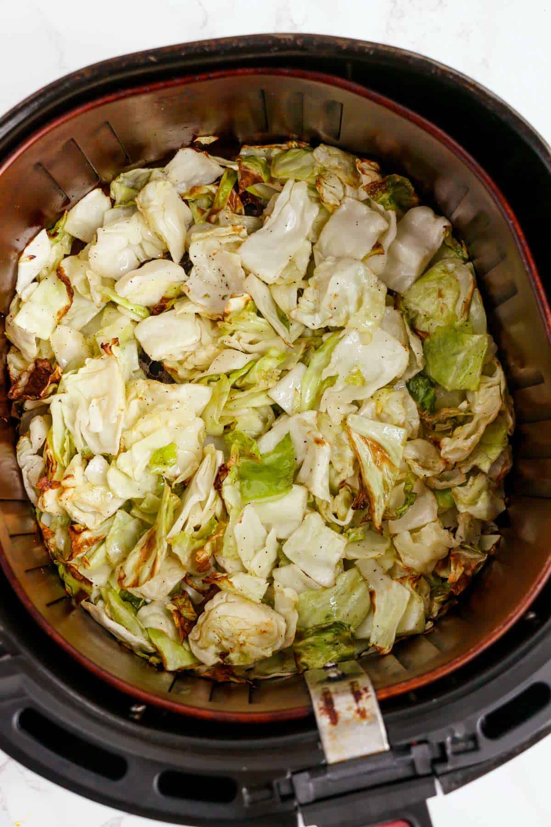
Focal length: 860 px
What width must the gripper clear to close on the metal release latch, in m? Just the number. -> 0.021
Grasp planning: width of the cooked cabbage, in m? Just the number. -> 0.191
Work out how far the white cabbage leaf at (377, 460) is from the camera's viewpoint. In m, please. Just the number. -> 0.329
Tell me the distance between the basket vent slot at (71, 746) and the white cabbage leaf at (377, 460). In m, please. Just the number. -> 0.148
In the real world, how long is the basket vent slot at (71, 746), in m? Just the number. -> 0.041
Give me the width of the basket vent slot at (71, 746), please. In m, please. Just the number. -> 0.009
Which one's nearer, the cooked cabbage or the metal release latch? -> metal release latch
